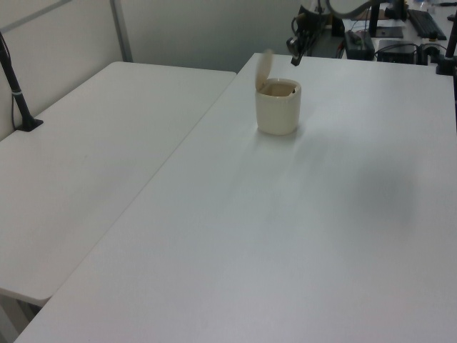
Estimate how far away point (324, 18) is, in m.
1.114
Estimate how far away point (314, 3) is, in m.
1.072
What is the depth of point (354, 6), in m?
0.941
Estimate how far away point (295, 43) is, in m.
1.166
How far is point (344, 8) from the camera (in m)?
0.950
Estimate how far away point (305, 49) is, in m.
1.217
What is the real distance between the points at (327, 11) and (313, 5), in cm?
4.1
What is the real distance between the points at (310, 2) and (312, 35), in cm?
11.6
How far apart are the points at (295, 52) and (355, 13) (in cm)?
24.7
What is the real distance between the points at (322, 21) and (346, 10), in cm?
17.3
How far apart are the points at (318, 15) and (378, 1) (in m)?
0.215
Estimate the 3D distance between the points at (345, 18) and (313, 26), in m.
0.146
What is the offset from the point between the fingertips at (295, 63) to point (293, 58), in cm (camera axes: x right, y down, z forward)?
-0.8, -1.0, -2.6
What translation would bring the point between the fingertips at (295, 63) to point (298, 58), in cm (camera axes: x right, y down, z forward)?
0.4, -0.9, -2.8
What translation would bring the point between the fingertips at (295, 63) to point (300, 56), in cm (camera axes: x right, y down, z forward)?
0.8, -1.3, -3.8
